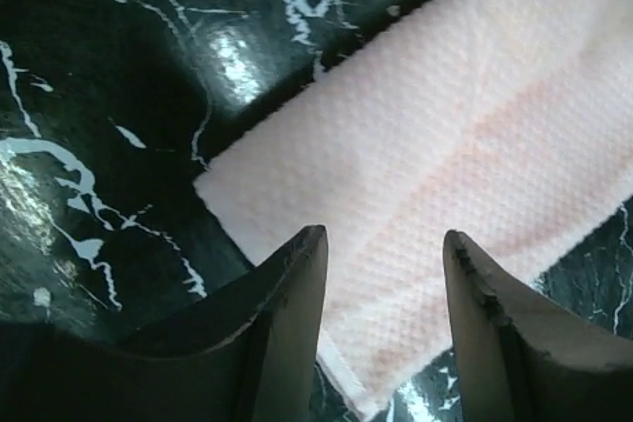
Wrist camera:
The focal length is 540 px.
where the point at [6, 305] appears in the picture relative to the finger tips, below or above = below
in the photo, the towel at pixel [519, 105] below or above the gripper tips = above
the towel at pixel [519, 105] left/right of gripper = right
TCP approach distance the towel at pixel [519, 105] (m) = 0.08
